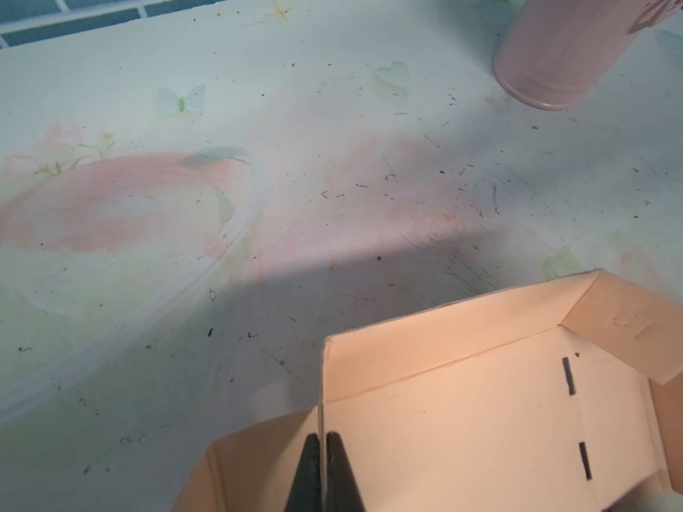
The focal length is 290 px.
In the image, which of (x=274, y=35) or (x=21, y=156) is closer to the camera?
(x=21, y=156)

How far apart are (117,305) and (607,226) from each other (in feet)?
1.22

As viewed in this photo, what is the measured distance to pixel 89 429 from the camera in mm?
147

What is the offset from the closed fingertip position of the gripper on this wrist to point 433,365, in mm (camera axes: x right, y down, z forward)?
(52, -8, 51)

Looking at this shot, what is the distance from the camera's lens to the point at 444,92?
0.965 feet

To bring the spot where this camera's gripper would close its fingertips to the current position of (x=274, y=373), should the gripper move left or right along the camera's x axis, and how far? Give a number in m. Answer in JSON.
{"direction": "left", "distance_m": 0.035}

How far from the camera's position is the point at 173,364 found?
166 millimetres

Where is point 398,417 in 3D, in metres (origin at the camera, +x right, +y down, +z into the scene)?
(0.027, 0.071, 0.133)

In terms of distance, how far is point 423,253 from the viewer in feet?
0.72

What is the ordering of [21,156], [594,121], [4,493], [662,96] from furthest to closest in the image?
[662,96], [594,121], [21,156], [4,493]

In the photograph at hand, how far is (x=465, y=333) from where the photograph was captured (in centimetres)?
13.2

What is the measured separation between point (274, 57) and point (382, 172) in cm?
15.8

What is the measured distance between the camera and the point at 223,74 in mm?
273

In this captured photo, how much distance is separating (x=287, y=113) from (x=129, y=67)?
0.15 m

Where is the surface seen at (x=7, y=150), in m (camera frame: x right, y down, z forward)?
(-0.262, -0.078, 0.214)

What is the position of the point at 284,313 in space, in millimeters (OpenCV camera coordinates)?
(-39, 37, 188)

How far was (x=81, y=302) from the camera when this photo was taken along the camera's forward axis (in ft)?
0.57

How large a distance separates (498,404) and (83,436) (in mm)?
228

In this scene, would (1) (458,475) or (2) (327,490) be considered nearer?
(2) (327,490)

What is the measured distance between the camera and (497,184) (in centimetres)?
25.5

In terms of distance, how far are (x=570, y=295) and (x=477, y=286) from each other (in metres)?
0.06

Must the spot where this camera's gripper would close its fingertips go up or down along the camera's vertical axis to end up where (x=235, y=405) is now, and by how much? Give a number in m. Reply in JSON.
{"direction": "down", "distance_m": 0.025}

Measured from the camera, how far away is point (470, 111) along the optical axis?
288 millimetres

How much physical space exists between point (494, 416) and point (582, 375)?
0.06m

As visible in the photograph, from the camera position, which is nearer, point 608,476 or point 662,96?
point 608,476

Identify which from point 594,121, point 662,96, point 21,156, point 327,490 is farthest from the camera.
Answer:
point 662,96

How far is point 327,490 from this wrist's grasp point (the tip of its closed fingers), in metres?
0.03
